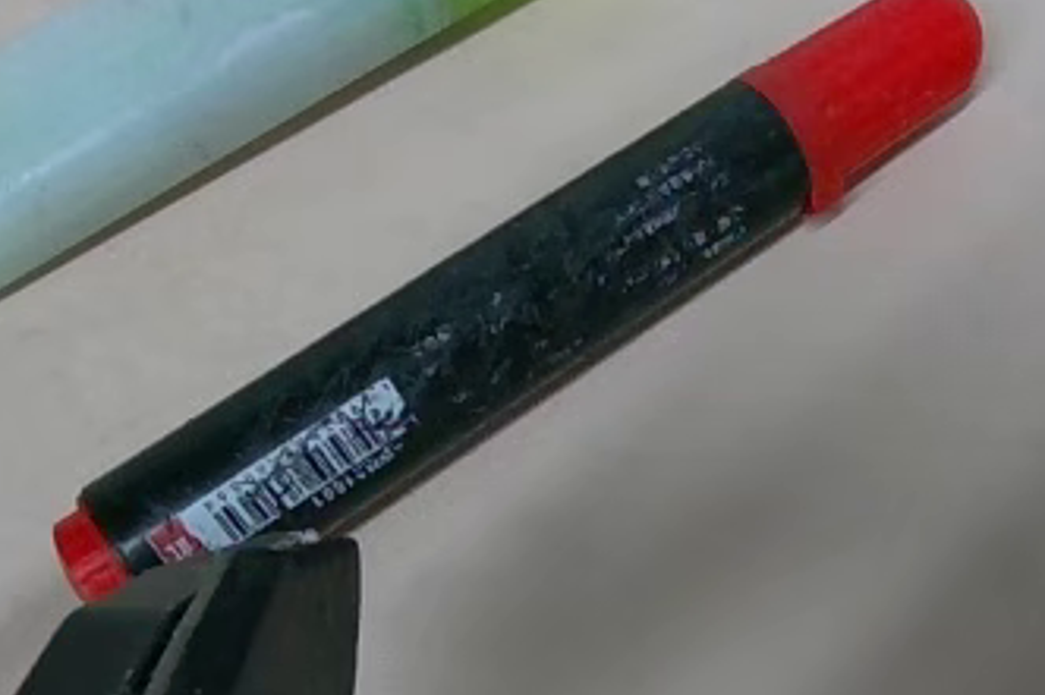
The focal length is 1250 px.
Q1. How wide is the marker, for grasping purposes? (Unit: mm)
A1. 17

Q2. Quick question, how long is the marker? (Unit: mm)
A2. 114

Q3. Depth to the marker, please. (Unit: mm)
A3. 127

